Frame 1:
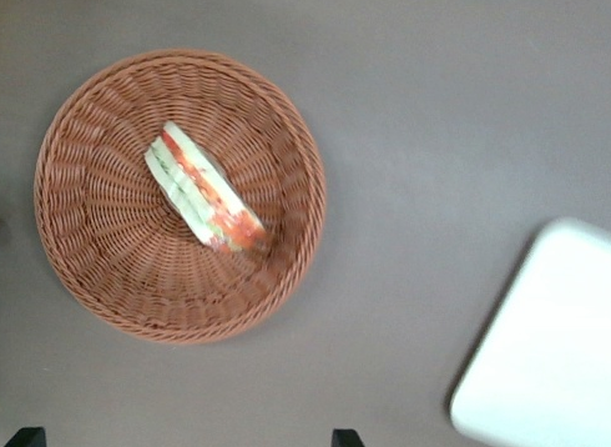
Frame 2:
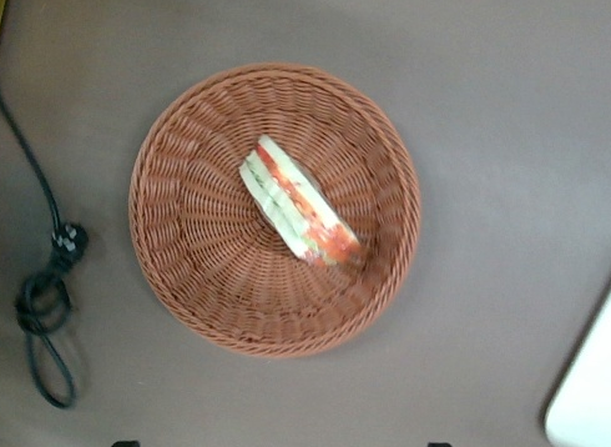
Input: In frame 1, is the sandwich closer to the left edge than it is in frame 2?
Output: Yes.
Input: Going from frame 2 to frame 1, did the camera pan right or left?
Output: Right.
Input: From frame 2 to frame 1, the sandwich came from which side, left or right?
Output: Right.
